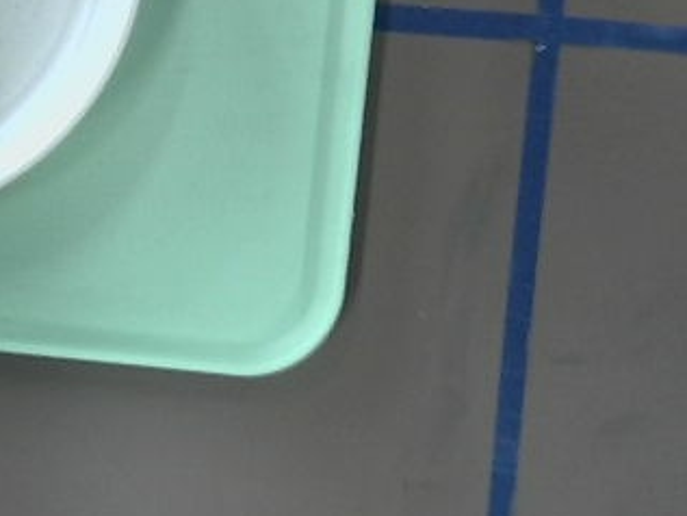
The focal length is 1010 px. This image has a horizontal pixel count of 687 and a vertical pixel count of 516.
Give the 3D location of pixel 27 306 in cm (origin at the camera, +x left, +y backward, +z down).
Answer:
(11.5, -35.6, 1.7)

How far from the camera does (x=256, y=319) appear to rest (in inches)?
14.40

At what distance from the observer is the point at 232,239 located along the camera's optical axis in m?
0.365

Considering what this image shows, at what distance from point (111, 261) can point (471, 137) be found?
138 mm

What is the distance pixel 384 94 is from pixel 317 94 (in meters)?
0.024

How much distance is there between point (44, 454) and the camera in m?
0.357

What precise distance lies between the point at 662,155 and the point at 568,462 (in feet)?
0.386

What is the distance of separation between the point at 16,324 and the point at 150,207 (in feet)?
0.213

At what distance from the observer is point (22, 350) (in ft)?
1.133

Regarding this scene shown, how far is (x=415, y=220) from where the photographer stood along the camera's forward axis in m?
0.372

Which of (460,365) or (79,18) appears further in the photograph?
(460,365)

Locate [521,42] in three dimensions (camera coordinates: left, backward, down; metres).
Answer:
(-0.063, -0.376, -0.077)

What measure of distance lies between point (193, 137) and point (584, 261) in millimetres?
149

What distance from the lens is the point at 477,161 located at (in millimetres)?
375

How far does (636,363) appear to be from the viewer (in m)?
0.382

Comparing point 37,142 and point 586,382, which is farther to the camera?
point 586,382

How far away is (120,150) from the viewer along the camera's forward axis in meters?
0.360

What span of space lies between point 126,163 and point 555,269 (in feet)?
0.528

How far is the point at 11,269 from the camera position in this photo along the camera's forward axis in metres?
0.356

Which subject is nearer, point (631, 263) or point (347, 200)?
point (347, 200)

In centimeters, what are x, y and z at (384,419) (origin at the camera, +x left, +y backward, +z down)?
(-1.5, -37.2, 6.0)
